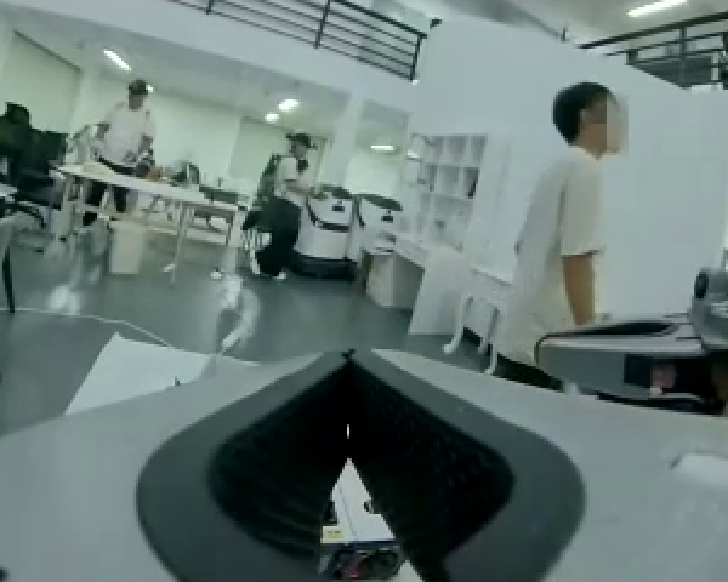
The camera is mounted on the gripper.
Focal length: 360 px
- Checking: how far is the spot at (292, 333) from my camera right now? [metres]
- 2.84 m
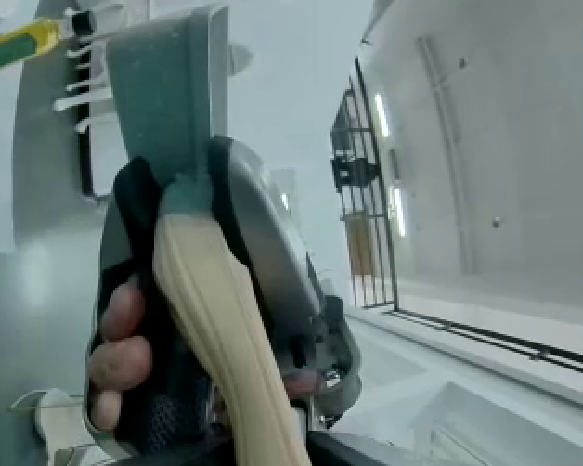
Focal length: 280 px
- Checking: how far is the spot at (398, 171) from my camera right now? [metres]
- 7.27 m
